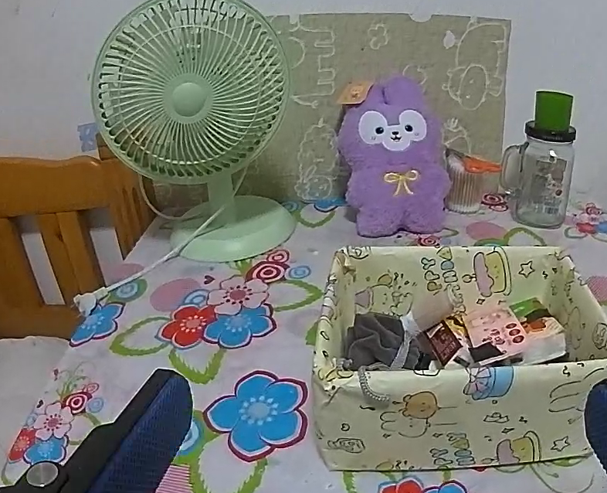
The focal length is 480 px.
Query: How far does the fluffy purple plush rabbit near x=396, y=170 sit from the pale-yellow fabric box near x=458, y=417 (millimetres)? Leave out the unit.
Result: 391
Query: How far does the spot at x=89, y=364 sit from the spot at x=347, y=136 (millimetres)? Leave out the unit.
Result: 426
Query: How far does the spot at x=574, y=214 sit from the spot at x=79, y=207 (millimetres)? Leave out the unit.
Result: 785
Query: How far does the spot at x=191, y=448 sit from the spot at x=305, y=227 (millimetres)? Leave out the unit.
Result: 381
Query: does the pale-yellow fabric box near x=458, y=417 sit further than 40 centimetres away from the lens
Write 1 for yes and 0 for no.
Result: 0
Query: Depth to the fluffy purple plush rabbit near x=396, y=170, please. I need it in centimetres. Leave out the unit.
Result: 59.1
